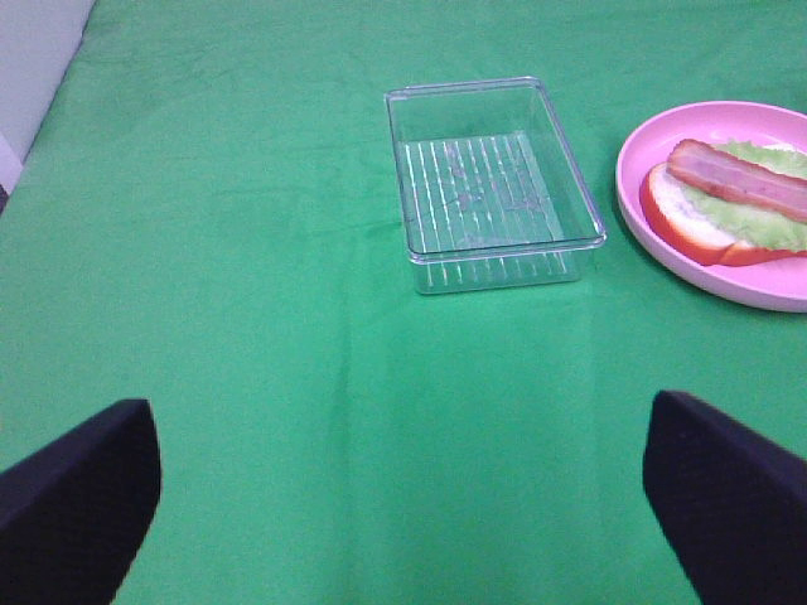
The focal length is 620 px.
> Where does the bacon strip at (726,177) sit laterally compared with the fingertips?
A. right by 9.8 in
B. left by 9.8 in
A
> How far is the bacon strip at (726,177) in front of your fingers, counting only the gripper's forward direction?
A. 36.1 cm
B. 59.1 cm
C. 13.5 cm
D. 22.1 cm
A
